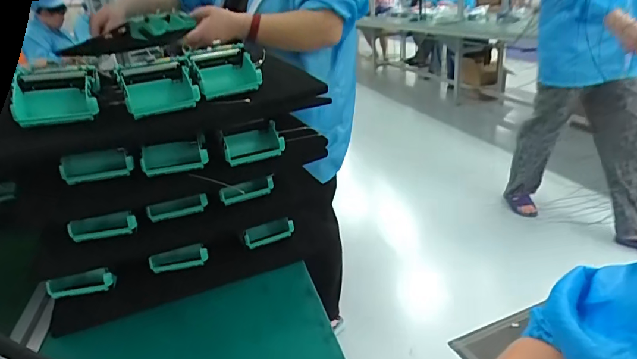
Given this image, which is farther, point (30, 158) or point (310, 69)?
point (310, 69)

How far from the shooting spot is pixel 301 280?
0.510 m

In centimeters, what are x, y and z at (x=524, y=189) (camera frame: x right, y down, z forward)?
(116.5, 5.4, 232.9)

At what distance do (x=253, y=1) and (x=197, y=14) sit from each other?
0.570 ft

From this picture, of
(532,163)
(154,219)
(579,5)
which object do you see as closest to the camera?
(154,219)

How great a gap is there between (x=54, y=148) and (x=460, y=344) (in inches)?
53.30

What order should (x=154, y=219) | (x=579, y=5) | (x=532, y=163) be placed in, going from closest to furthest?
(x=154, y=219)
(x=579, y=5)
(x=532, y=163)

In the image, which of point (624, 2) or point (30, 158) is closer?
point (30, 158)

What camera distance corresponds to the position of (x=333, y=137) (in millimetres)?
1261

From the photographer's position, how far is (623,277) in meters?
0.299

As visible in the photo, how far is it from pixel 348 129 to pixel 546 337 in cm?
100.3

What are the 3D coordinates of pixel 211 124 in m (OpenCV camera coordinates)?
(-0.121, -0.062, 0.464)

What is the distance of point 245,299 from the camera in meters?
0.475

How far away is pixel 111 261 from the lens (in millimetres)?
480

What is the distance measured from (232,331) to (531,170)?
86.89 inches

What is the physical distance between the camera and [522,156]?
7.304ft

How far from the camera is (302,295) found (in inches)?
19.06

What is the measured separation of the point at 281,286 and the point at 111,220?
208 millimetres

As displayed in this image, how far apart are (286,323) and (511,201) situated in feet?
7.248

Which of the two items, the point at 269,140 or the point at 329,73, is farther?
the point at 329,73

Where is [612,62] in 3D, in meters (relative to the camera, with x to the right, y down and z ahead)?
(1.207, -0.479, 1.689)

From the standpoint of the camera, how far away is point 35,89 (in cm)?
40.2

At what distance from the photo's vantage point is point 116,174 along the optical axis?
44.4 centimetres
